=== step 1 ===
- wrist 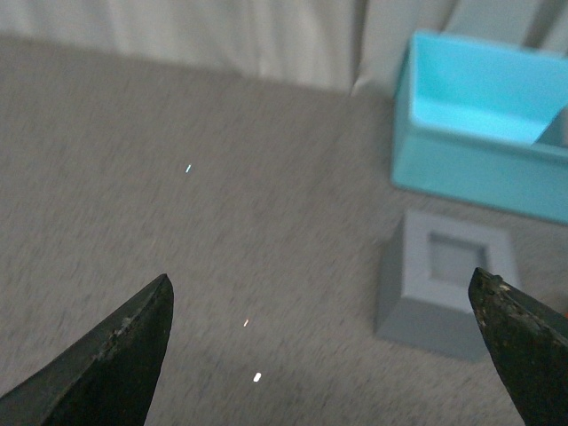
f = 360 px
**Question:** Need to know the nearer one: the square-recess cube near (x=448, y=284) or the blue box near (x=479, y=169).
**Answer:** square-recess cube

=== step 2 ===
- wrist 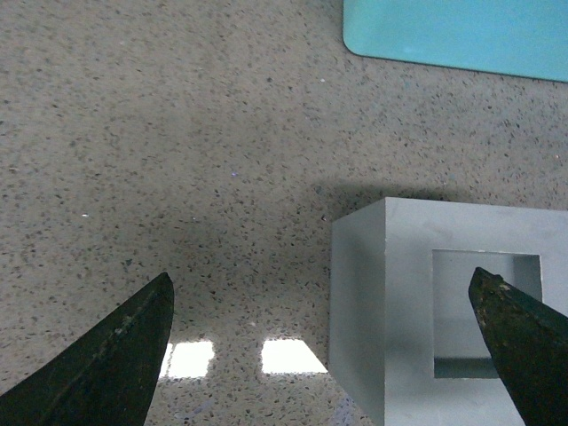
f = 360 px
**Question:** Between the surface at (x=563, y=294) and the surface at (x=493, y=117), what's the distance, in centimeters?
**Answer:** 14.6

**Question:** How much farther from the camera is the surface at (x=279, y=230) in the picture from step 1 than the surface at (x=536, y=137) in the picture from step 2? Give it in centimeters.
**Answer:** 14.5

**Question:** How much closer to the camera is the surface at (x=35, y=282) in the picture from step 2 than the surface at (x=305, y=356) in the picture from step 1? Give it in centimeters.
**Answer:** 11.9

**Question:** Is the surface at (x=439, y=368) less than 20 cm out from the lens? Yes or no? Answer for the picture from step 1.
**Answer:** no

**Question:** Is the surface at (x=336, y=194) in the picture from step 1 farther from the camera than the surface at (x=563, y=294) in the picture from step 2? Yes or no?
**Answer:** yes

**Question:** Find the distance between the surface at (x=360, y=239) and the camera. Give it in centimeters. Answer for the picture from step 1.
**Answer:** 39.5

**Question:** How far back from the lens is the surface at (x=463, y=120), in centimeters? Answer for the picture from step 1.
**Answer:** 55.5

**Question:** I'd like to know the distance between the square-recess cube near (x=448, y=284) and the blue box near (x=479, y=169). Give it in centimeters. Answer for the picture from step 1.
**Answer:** 17.8

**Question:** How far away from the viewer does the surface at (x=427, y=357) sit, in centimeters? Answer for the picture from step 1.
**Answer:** 31.5

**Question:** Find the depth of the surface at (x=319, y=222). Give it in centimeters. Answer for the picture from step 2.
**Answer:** 21.7

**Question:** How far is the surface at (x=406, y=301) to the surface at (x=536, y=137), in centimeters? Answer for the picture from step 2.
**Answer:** 19.7

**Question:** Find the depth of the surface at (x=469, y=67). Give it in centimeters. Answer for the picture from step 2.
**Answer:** 23.8

